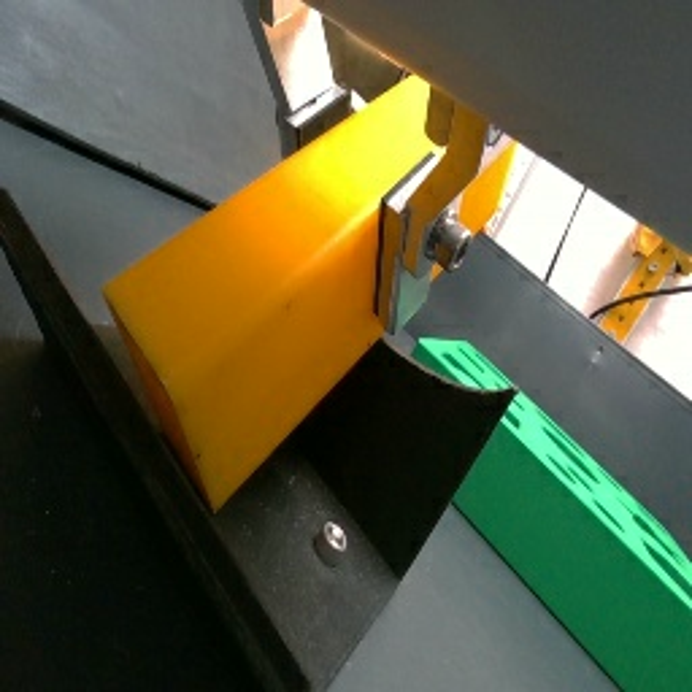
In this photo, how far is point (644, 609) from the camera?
0.726ft

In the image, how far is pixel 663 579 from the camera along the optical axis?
22.0cm

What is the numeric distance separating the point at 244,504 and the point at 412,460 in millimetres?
61

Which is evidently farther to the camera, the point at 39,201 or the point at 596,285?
the point at 596,285

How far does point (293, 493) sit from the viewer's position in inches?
6.13

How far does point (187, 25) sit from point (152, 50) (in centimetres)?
6.1

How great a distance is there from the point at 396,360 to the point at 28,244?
116 mm

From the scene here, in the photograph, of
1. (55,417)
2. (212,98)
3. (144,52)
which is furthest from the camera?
(212,98)

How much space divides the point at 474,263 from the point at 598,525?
0.384 meters

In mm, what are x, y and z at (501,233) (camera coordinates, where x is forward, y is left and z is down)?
(657, -255, -132)

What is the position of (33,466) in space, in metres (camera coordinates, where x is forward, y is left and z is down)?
(0.107, 0.078, 0.023)

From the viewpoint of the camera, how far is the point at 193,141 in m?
0.375

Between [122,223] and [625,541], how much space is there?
31.8 cm

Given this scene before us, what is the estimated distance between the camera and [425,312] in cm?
58.7

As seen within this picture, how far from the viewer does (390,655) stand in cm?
14.0

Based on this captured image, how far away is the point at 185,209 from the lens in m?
0.353

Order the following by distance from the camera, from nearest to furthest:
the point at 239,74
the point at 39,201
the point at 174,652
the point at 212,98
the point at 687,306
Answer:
the point at 174,652
the point at 39,201
the point at 212,98
the point at 239,74
the point at 687,306

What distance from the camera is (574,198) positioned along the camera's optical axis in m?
0.628

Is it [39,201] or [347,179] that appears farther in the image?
[39,201]

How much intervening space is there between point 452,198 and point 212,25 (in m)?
0.416

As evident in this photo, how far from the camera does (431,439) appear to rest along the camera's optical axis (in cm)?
15.3

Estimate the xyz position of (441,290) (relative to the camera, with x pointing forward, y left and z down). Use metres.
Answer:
(0.585, -0.144, -0.058)

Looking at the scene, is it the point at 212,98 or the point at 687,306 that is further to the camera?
the point at 687,306
